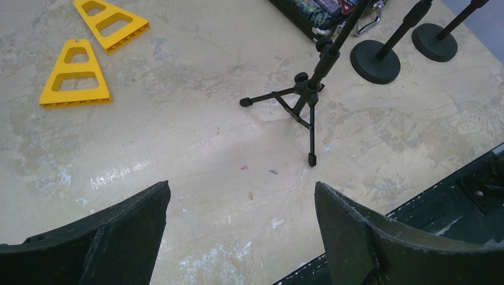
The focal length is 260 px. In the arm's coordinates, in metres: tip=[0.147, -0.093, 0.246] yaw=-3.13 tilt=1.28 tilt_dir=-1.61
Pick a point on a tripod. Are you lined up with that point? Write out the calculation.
Tripod: at (308, 86)
Going straight down, the gripper lands at: (223, 231)
Offset right in the picture: about 0.108 m
Offset up in the picture: about 0.190 m
Picture right, in the arm's axes = (cos(yaw), sin(yaw)) = (cos(-3.13), sin(-3.13)) = (-1.000, -0.012)
Picture up, in the arm's axes = (-sin(yaw), cos(yaw)) = (0.012, -1.000)
Move = offset right * picture right + offset up * picture up = 0.108 * (-1.000, -0.012) + 0.190 * (0.012, -1.000) = (-0.106, -0.191) m
New position = tip + move = (0.147, -0.093) + (-0.106, -0.191) = (0.041, -0.284) m
Distance to move = sqrt((-0.106)^2 + (-0.191)^2) = 0.218 m
Lined up (within 0.02 m)? 0.218 >= 0.02, so no
